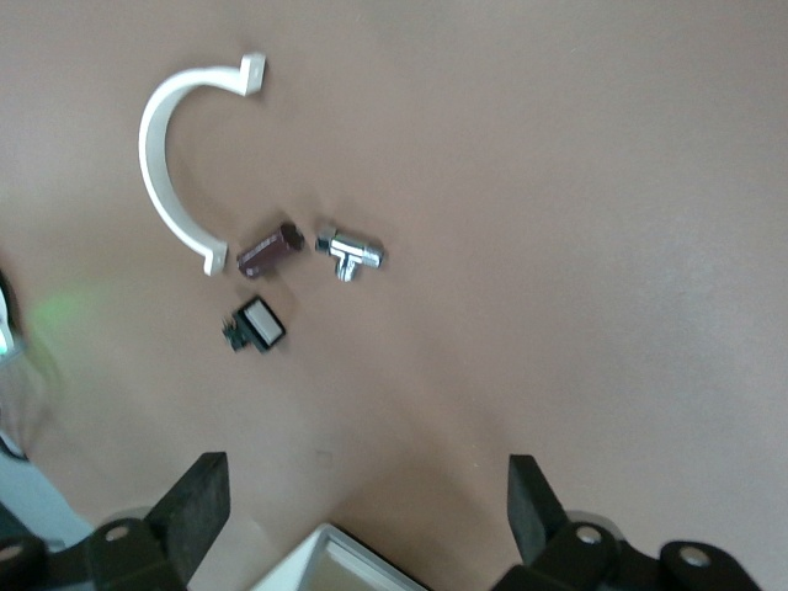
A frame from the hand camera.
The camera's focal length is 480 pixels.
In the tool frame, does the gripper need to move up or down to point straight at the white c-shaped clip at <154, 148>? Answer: up
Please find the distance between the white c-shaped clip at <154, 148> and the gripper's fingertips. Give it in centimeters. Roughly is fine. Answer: 39 centimeters
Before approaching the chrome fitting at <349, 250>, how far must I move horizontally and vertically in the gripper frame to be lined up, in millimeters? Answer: 32 millimeters to the left, 83 millimeters up
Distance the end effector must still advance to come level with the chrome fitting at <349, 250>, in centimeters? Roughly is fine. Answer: 25 centimeters
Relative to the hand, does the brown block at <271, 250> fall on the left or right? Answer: left
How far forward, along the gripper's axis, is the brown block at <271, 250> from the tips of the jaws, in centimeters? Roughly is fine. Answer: 27 centimeters
